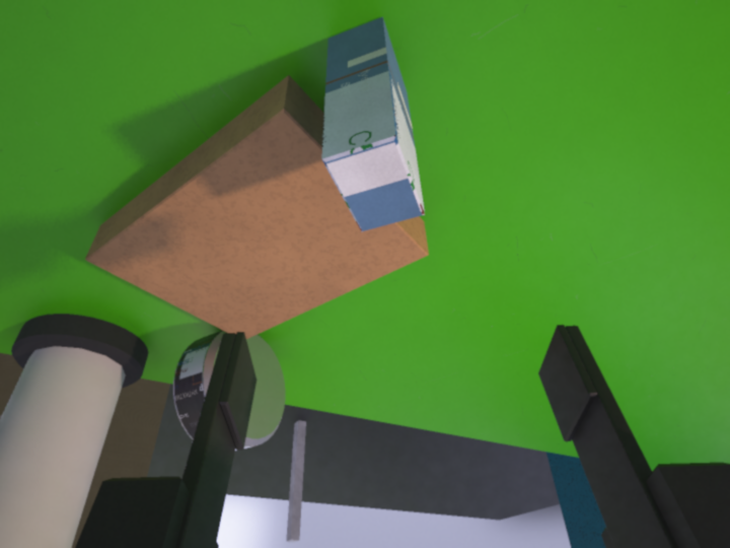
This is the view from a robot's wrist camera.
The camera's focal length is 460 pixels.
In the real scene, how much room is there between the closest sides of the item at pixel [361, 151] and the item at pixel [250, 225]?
13 mm
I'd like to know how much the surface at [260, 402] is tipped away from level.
90 deg
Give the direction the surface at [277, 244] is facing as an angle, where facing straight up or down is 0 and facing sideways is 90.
0 deg
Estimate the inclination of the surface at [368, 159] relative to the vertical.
90 deg
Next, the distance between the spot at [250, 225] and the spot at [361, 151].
109 mm
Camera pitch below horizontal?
38 deg
